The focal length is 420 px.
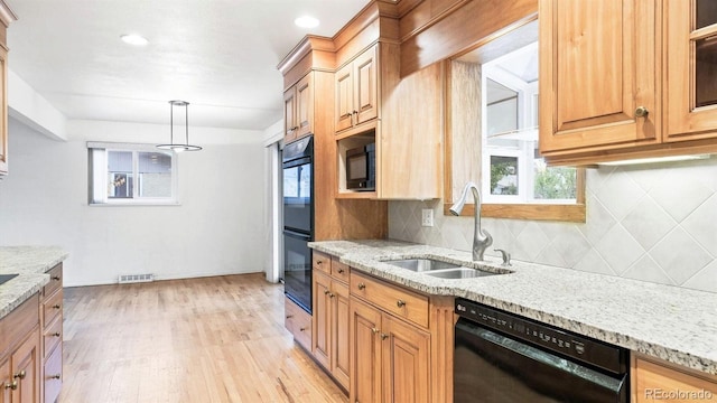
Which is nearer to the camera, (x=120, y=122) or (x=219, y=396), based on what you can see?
(x=219, y=396)

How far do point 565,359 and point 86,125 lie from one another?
6.60 meters

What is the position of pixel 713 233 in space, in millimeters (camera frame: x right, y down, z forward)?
(1189, 107, 1411)

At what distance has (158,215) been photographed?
628 cm

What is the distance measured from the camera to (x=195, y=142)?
6.50 m

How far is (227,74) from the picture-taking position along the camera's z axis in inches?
150

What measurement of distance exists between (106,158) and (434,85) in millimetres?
5335

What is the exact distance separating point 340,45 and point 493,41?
119cm

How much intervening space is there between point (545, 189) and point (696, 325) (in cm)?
125

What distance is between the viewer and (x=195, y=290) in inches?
222

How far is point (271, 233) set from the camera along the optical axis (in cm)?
629

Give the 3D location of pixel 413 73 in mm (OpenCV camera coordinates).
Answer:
(332, -768, 2521)

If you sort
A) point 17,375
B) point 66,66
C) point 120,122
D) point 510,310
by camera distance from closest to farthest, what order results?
point 510,310, point 17,375, point 66,66, point 120,122

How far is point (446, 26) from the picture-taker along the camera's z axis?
220 centimetres

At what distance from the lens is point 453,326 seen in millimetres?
1631

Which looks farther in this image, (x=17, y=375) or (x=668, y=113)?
(x=17, y=375)

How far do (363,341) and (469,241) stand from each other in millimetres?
853

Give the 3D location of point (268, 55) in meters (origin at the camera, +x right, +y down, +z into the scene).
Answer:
(-0.72, -1.17, 3.36)

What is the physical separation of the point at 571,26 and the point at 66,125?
6.39 m

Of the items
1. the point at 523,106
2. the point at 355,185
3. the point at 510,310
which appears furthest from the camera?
the point at 355,185

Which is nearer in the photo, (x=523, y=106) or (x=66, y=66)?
(x=523, y=106)

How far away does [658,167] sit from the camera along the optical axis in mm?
1565

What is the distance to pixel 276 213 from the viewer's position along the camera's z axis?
6246 mm
